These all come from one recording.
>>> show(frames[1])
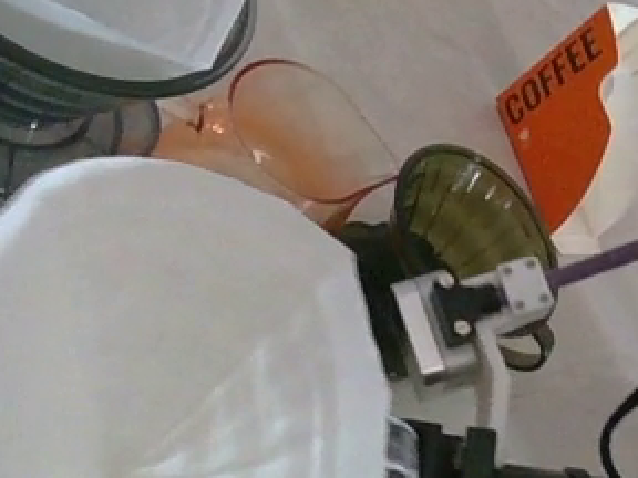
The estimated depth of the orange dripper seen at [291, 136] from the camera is 48.4 centimeters.
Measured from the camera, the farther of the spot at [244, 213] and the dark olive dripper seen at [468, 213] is the dark olive dripper seen at [468, 213].
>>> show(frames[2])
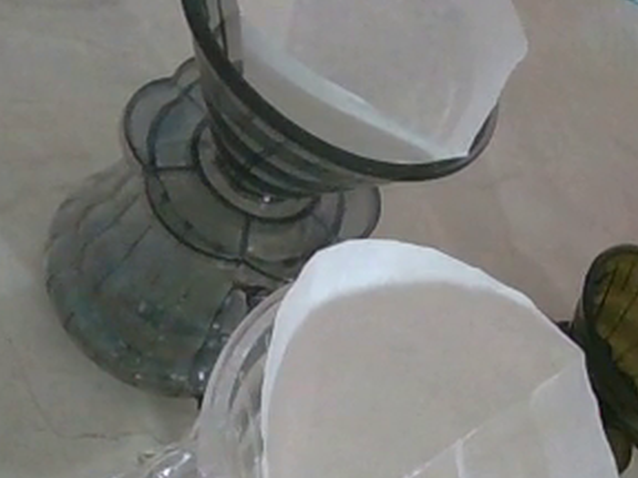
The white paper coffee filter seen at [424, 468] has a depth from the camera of 23.5 centimeters.
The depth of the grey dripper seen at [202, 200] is 29.8 centimeters.
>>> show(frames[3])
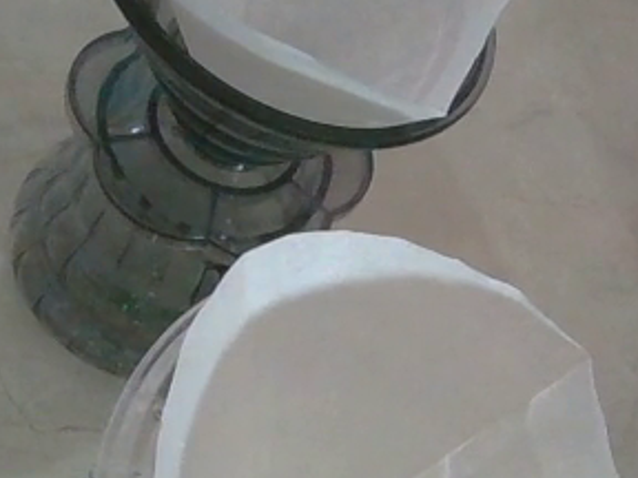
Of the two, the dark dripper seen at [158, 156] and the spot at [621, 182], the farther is the spot at [621, 182].
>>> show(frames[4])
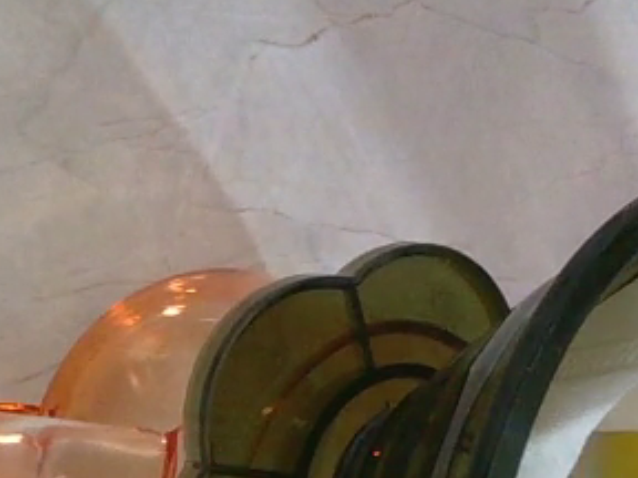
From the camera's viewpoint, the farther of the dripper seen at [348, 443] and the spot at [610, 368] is the dripper seen at [348, 443].
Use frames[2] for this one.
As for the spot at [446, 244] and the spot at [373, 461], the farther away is the spot at [446, 244].
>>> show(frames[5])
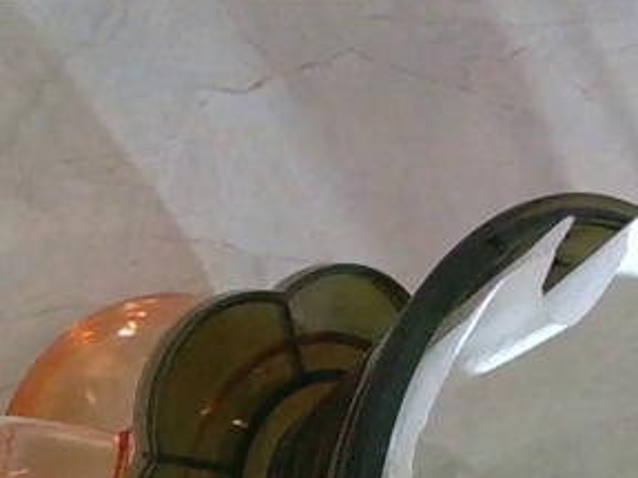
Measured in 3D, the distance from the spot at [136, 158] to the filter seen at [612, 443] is 17.1 centimeters.
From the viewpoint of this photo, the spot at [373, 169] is 32.7 centimeters away.
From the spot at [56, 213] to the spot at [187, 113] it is 5.5 centimeters.
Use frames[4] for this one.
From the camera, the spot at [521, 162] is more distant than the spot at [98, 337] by 10.0 centimeters.
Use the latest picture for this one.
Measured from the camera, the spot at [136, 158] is 27.2 centimeters away.
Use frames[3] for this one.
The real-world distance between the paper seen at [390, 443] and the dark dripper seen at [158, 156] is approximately 11.6 centimeters.
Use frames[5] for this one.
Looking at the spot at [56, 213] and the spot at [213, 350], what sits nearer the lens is the spot at [213, 350].
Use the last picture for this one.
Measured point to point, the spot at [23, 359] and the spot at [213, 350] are 9.3 centimeters apart.
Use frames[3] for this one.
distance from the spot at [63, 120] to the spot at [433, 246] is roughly 17.6 centimeters
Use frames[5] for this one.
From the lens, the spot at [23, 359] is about 24.3 centimeters away.
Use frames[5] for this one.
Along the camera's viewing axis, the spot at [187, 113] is 28.5 centimeters out.
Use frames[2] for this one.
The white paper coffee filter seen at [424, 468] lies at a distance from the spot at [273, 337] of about 7.8 centimeters.
